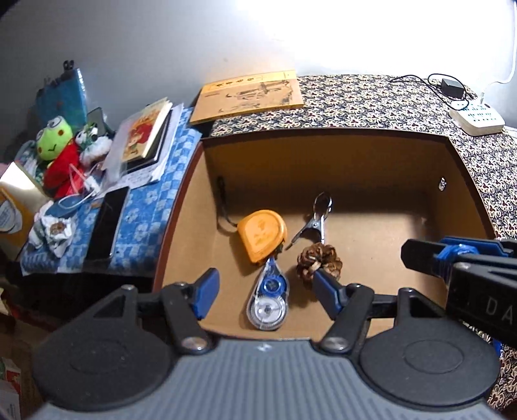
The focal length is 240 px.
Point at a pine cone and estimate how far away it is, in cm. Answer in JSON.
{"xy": [318, 256], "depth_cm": 24.4}
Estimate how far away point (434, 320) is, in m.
0.06
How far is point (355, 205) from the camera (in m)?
0.32
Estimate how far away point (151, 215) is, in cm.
38.3
